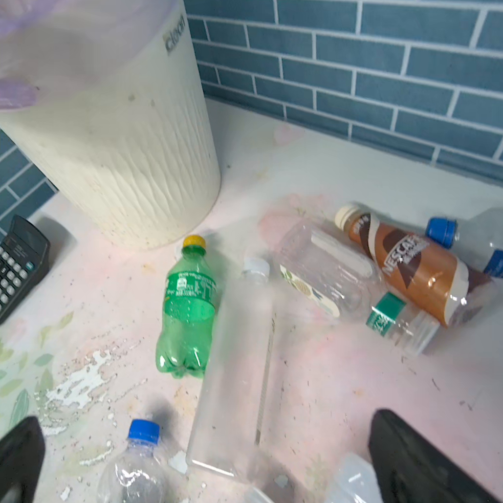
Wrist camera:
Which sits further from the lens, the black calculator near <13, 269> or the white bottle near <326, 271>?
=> The black calculator
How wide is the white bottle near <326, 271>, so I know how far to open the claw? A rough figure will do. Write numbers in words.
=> Sixty-eight millimetres
